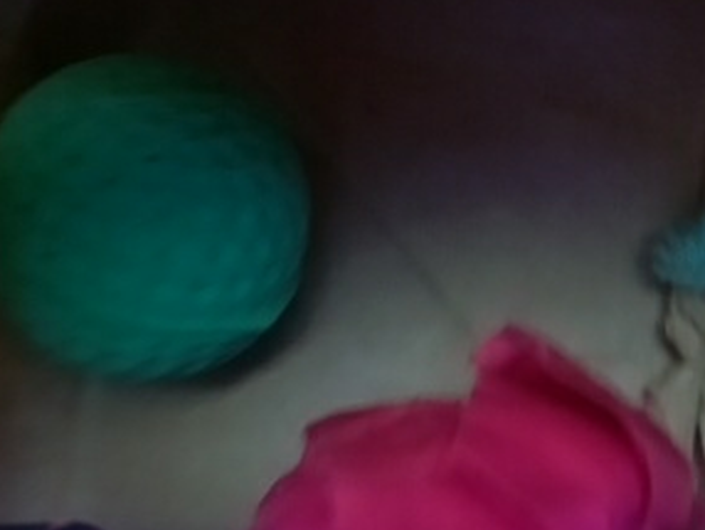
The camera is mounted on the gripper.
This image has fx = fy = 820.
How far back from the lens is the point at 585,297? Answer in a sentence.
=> Seen from the camera, the point at 585,297 lies at a depth of 4.6 in.
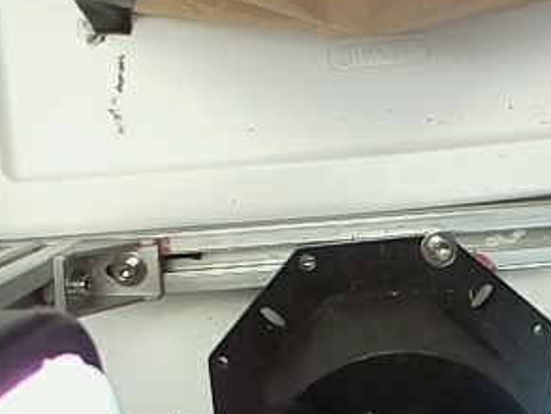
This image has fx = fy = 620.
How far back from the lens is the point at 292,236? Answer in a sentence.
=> Seen from the camera, the point at 292,236 lies at a depth of 11.5 in.
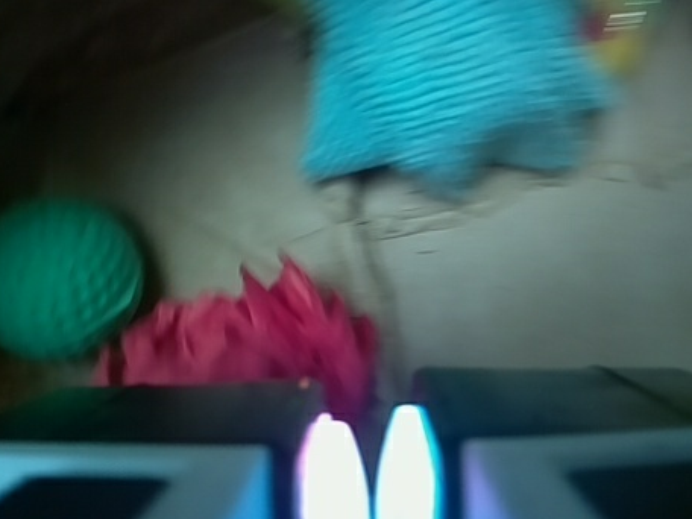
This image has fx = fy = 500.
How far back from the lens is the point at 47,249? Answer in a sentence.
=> Seen from the camera, the point at 47,249 lies at a depth of 4.6 in.
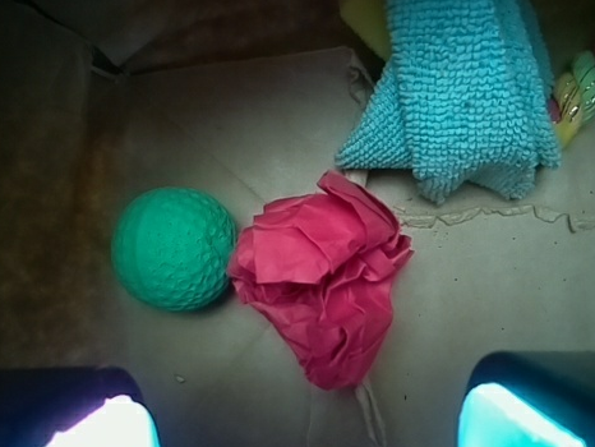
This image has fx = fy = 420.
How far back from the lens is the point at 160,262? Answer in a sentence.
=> Seen from the camera, the point at 160,262 lies at a depth of 5.0 in.
